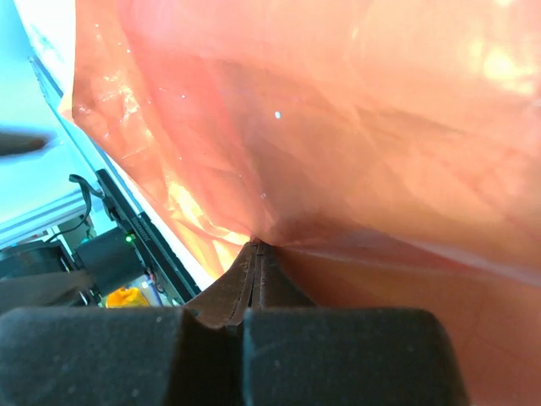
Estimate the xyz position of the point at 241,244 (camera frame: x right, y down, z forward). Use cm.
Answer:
(-1.5, 1.9, 15.8)

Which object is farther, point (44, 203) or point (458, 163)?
point (44, 203)

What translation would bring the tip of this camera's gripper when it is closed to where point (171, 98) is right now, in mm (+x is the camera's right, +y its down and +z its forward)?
(-40, -68, 1)

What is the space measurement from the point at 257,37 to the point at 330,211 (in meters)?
0.055

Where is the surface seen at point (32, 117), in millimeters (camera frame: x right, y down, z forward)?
(-363, -131, 496)

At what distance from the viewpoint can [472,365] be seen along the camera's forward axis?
89 mm

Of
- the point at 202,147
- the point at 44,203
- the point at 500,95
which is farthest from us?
the point at 44,203

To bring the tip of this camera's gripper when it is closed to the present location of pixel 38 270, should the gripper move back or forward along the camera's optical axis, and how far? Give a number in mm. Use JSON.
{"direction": "forward", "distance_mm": 158}

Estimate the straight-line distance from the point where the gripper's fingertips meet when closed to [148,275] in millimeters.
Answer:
269

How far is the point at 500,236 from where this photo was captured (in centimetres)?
6.8

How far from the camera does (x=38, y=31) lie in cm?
31.8

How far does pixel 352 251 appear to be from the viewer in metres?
0.104

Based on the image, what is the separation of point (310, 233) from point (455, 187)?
5.3 cm

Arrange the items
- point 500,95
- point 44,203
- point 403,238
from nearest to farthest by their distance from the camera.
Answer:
point 500,95, point 403,238, point 44,203

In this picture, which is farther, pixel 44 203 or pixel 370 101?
pixel 44 203

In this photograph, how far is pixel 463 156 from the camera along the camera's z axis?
6.7 cm

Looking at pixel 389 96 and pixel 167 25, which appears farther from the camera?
pixel 167 25

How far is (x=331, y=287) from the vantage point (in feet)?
0.384

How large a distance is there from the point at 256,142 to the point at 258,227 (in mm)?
40

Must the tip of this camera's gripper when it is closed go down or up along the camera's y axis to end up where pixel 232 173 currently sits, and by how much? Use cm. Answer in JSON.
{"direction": "up", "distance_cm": 3.3}

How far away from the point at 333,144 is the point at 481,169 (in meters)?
0.037

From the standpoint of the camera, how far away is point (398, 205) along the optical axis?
8.2 cm

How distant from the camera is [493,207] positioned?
2.62 inches

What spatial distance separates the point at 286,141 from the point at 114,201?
34.0 centimetres

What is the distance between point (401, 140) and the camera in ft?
0.246

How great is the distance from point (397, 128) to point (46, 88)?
514 mm

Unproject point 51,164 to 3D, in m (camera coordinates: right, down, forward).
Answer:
(-0.387, -0.070, 0.575)
